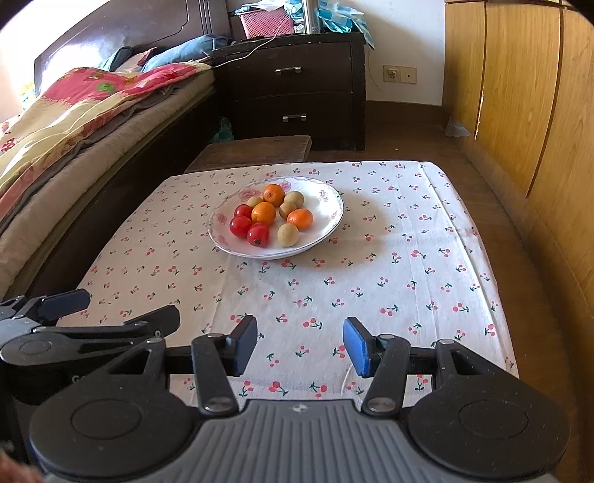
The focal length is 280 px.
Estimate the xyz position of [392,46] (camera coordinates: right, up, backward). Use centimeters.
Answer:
(45.2, 103.5, -100.2)

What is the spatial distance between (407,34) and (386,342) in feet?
4.833

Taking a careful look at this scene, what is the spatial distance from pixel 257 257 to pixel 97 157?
0.414 metres

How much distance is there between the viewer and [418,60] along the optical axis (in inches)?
40.29

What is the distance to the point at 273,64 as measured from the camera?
2.716 feet

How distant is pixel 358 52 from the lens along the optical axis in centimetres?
76.6

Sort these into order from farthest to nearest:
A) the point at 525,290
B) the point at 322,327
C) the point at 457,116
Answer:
the point at 457,116
the point at 525,290
the point at 322,327

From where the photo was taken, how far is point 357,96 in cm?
89.6

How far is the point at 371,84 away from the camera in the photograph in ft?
3.834

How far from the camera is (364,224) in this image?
37.5 centimetres

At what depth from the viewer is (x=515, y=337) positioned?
467mm

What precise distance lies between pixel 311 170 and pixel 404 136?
0.915m

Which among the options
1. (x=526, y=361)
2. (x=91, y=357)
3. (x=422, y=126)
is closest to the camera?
(x=91, y=357)

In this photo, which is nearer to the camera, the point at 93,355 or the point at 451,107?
the point at 93,355

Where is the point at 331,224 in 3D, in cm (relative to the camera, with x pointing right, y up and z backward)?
(4.0, 4.1, -34.0)

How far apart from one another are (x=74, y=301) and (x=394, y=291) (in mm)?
320

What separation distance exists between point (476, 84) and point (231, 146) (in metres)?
0.956

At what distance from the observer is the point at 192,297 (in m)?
0.318

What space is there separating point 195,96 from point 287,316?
2.788ft

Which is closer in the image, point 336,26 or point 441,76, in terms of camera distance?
point 336,26

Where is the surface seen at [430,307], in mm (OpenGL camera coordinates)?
(140, -52, -268)

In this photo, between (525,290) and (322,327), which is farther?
(525,290)

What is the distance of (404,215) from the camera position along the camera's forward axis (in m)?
0.376
